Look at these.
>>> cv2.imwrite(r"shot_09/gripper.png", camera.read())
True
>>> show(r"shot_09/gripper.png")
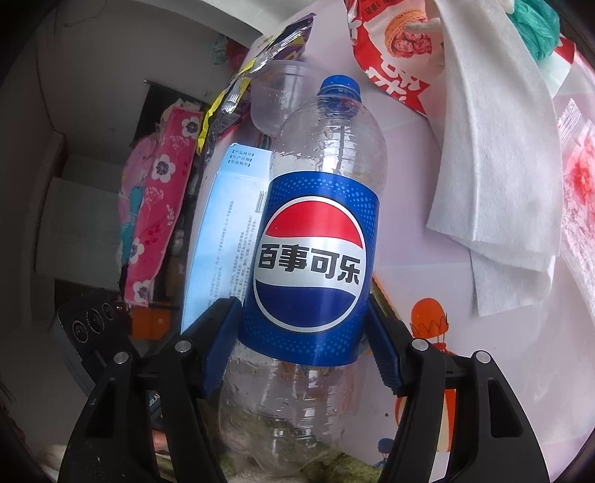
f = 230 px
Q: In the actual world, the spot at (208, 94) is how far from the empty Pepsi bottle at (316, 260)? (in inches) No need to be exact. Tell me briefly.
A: That's roughly 93 inches.
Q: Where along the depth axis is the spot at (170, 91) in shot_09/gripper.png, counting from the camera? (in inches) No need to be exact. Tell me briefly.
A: It's 63 inches away.
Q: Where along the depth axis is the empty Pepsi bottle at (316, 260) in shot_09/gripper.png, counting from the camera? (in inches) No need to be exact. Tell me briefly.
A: Roughly 4 inches.
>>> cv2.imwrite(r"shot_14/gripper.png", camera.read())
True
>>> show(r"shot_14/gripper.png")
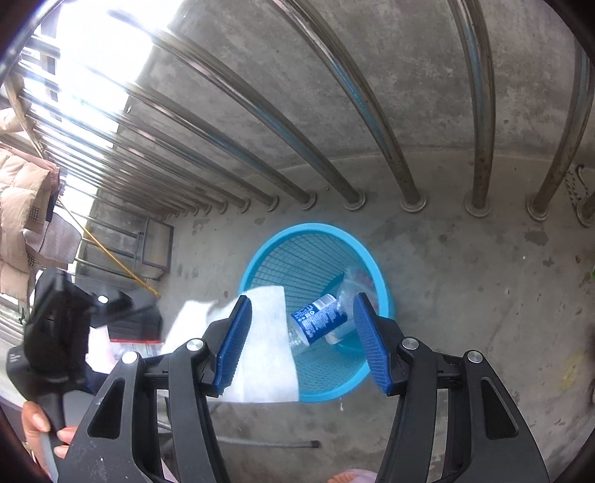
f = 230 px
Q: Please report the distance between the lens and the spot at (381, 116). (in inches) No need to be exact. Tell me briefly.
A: 10 inches from the camera.
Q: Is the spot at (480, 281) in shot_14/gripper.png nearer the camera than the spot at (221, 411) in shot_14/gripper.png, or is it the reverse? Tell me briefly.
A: The spot at (480, 281) in shot_14/gripper.png is the nearer one.
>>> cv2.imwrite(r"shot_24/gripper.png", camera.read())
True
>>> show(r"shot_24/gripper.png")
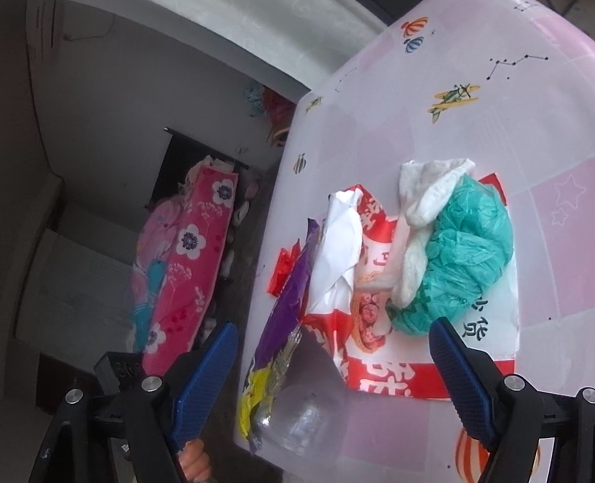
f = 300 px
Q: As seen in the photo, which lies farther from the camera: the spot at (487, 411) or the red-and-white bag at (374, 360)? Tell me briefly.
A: The red-and-white bag at (374, 360), it's more distant.
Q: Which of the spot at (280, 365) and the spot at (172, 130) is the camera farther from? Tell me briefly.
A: The spot at (172, 130) is further away.
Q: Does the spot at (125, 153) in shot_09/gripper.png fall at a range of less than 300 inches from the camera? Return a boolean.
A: true
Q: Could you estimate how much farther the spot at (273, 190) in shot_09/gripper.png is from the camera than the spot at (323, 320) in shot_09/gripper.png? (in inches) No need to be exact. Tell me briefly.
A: Just about 1 inch.
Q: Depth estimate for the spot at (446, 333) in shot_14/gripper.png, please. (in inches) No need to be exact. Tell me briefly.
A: Around 14 inches.
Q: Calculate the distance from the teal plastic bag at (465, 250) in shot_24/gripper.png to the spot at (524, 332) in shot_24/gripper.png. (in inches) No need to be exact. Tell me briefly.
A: Just about 3 inches.
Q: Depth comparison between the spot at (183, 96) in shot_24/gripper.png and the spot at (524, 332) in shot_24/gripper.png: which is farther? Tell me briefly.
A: I'd go with the spot at (183, 96) in shot_24/gripper.png.
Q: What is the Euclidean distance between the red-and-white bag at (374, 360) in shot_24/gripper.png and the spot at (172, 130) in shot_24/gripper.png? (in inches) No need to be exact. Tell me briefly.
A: Best guess: 99 inches.
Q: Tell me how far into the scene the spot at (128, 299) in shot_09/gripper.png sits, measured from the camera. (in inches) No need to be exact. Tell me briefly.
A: 57 inches, roughly.
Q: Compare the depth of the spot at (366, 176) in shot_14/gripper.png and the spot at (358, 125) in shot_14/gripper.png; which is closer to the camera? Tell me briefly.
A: It's the spot at (358, 125) in shot_14/gripper.png.
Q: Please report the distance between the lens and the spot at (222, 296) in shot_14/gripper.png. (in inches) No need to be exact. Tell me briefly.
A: Maybe 30 inches.
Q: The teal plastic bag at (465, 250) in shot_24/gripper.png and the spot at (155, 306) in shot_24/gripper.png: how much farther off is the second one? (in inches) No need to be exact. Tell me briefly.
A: Looks like 72 inches.
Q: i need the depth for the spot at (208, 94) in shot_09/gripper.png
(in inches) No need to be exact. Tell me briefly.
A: Its depth is about 68 inches.
